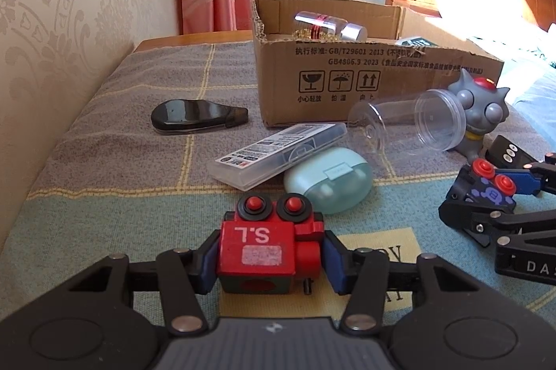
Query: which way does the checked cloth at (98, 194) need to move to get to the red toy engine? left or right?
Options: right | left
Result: right
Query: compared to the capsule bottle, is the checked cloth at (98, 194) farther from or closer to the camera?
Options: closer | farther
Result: closer
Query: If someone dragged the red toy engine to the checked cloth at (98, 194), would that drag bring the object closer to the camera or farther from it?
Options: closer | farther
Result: farther
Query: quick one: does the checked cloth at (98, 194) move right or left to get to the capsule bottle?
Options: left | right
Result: right
